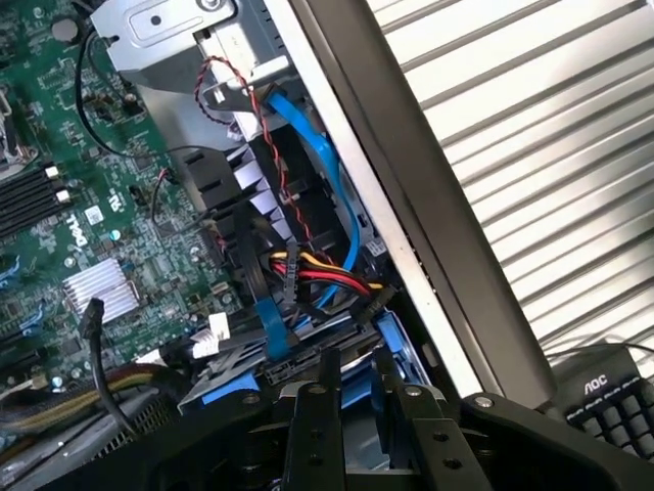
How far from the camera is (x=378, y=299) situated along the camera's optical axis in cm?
18.4

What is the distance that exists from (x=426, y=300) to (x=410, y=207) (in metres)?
0.044

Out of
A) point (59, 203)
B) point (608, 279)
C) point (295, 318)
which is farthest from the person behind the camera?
point (608, 279)

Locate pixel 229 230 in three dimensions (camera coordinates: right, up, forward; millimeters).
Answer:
(-62, 12, 258)

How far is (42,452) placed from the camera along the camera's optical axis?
9.63 inches

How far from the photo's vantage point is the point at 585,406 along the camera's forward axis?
0.340 meters

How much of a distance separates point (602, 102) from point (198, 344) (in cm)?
42.1

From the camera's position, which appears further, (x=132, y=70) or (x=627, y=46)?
(x=627, y=46)

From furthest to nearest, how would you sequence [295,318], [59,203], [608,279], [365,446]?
1. [608,279]
2. [59,203]
3. [295,318]
4. [365,446]

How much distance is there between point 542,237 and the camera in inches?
14.78

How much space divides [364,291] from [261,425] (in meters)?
0.083

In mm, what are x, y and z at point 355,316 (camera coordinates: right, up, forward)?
(13, -31, 187)

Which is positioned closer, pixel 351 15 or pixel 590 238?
pixel 351 15

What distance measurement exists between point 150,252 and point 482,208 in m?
0.296

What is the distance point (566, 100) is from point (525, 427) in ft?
1.273

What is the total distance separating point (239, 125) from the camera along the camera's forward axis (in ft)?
0.838

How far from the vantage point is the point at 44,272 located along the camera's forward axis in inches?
12.69

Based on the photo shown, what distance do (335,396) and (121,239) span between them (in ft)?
0.933

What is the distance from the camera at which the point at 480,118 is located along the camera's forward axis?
0.375m

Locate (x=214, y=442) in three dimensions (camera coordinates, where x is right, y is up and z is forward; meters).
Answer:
(-0.025, -0.042, 0.088)

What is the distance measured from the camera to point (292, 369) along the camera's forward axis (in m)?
0.201

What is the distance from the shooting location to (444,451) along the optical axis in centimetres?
7.9

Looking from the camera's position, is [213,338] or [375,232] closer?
[375,232]
